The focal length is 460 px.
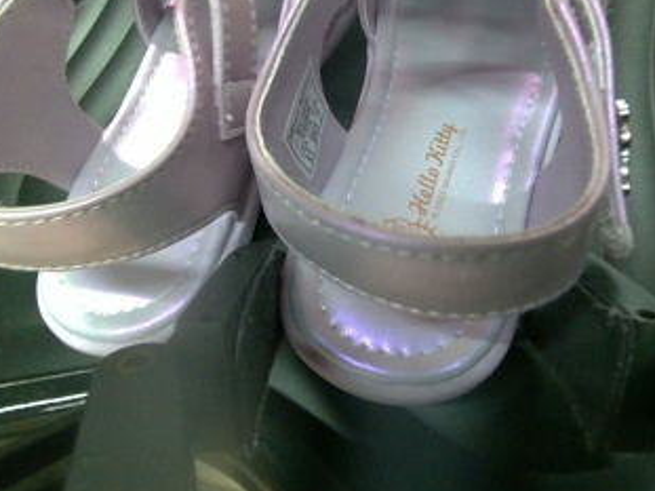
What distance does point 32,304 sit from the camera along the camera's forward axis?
0.449 feet

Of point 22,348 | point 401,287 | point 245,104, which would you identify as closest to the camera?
point 401,287

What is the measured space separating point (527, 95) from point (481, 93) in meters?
0.02

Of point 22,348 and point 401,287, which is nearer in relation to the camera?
point 401,287

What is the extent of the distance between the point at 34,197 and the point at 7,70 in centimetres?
6.3

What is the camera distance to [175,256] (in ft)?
0.38

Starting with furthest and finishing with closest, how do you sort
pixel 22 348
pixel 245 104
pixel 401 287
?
pixel 22 348, pixel 245 104, pixel 401 287

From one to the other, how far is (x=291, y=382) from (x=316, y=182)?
0.139 ft

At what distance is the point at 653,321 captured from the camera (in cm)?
6.1

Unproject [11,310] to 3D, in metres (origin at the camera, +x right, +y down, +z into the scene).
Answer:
(-0.089, 0.019, 0.137)

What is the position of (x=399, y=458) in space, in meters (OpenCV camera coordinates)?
(0.016, 0.048, 0.101)

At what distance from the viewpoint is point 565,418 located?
3.21 inches

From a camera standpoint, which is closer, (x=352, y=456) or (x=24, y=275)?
(x=352, y=456)

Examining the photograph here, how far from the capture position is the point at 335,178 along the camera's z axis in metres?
0.11

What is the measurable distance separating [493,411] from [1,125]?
129 millimetres

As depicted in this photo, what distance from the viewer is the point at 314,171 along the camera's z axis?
0.10 m

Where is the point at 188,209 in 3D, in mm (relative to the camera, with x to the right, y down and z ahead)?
(-26, -7, 90)

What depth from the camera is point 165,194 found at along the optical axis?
0.08m

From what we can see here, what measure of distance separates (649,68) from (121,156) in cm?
15.9

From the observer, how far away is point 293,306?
86mm

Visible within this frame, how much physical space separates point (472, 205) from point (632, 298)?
40 mm

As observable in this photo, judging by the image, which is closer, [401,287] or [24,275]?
[401,287]

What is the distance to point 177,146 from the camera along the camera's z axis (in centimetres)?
8.4
